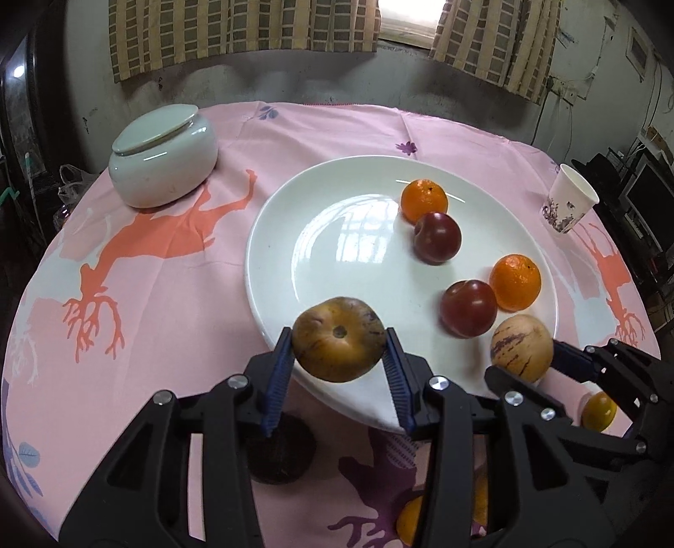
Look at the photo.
Suppose the picture is drawn on a screen starting at its top row. Which shows up first, the brownish-yellow melon fruit located at 337,344 or the lidded white ceramic jar?
A: the brownish-yellow melon fruit
B: the lidded white ceramic jar
Answer: B
Which half of the picture would contain the lidded white ceramic jar, right or left, after a flip that keeps the left and right edges where they are?
A: right
B: left
Answer: B
Does the lidded white ceramic jar fall short of being as close to the camera as the dark fruit located at 279,452?
A: no
B: yes
Answer: B
If the robot grabbed at the view's centre and missed the lidded white ceramic jar, on which side of the lidded white ceramic jar did that attempt land, right or left?
A: left
B: right
Answer: B
